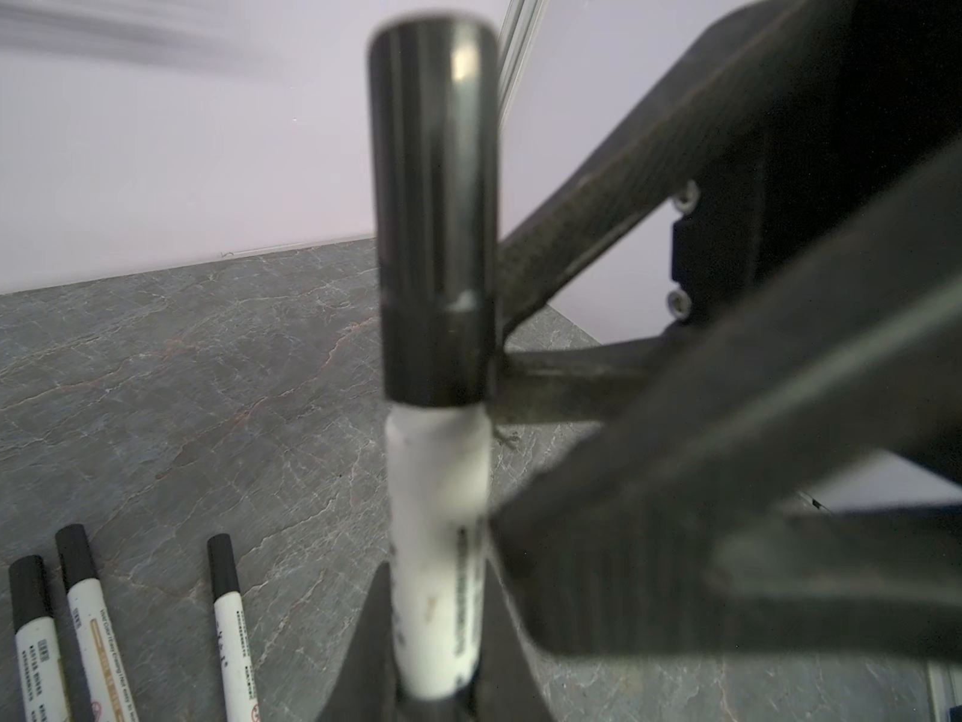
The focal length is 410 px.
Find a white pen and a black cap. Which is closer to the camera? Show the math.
White pen: at (110, 695), depth ≈ 18.5 cm
Black cap: at (26, 570), depth ≈ 21.0 cm
Depths: 18.5 < 21.0
Closer to the camera: white pen
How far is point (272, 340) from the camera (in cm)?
39.6
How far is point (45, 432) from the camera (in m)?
0.274
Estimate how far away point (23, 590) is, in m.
0.205
